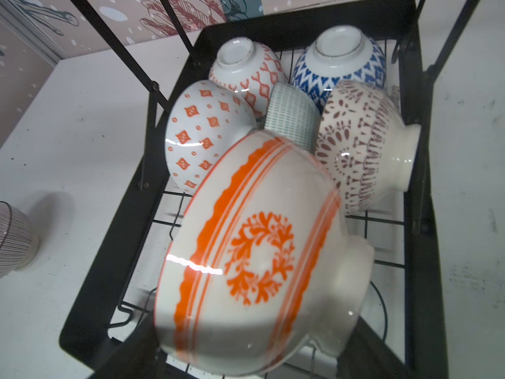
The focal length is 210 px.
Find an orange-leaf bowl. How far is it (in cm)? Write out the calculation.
Position in the image: (257, 249)
Edges: (181, 225), (360, 308)
Apparent size = √((360 − 181)² + (308 − 225)²) = 197 px
Real size ≈ 6.7 cm
Depth = focal length × real size / apparent size = 210 × 6.7 / 197 = 7.1 cm
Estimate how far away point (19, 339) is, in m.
0.287
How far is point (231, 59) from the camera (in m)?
0.266
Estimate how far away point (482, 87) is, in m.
0.247
